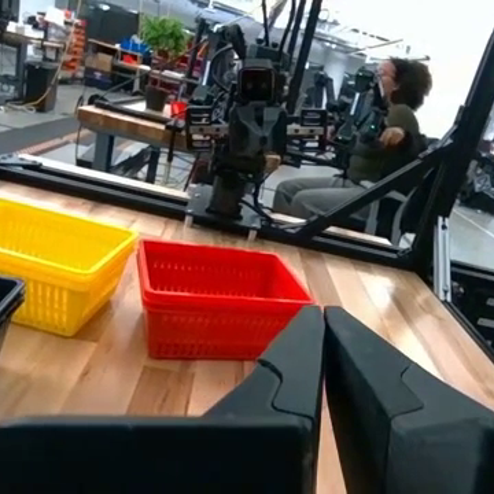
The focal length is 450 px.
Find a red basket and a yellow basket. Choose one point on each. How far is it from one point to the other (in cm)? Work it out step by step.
Red basket: at (235, 299), depth ≈ 37.9 cm
Yellow basket: at (61, 251), depth ≈ 46.5 cm
Offset across the image ≈ 19.8 cm
Depth offset = 46.5 - 37.9 = 8.6 cm
Total distance = sqrt(offset across the image^2 + depth offset^2) = sqrt(19.8^2 + 8.6^2) = 21.6 cm
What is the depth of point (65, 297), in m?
0.371
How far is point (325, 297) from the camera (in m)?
0.616
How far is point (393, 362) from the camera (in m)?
0.073
